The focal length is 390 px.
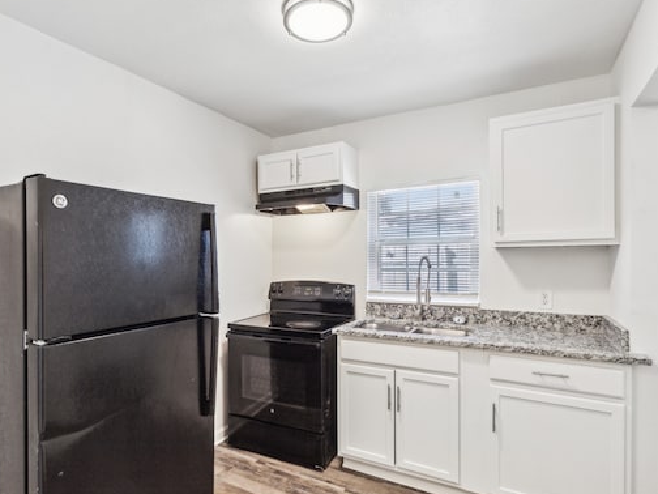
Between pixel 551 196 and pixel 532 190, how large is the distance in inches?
4.2

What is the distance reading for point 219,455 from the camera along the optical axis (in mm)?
2657

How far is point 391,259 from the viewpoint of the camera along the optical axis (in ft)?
10.4

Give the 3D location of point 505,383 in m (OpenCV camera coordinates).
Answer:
(0.94, 0.73, 2.13)

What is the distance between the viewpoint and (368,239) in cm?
322

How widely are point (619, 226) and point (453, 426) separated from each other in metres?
1.39

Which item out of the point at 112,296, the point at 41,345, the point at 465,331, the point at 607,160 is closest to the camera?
the point at 41,345

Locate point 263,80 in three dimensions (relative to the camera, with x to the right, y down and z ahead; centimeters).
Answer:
(-42, -104, 245)

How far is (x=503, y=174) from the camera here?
2448 millimetres

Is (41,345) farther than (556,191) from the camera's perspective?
No

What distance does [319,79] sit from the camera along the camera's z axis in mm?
2453

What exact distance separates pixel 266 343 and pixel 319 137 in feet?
5.94

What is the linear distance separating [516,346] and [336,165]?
1.71m

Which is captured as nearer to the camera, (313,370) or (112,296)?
(112,296)

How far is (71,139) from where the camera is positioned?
6.47 ft

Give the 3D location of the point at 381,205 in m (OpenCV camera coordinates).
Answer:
(0.42, -0.33, 3.21)

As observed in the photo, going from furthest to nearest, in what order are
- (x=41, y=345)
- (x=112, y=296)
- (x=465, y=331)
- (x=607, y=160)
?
1. (x=465, y=331)
2. (x=607, y=160)
3. (x=112, y=296)
4. (x=41, y=345)

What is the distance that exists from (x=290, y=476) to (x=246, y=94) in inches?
99.7

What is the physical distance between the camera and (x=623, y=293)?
2.12 meters

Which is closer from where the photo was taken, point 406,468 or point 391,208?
point 406,468

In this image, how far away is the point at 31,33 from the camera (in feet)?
5.95

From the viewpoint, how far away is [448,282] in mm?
2943

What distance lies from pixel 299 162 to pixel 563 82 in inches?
71.7
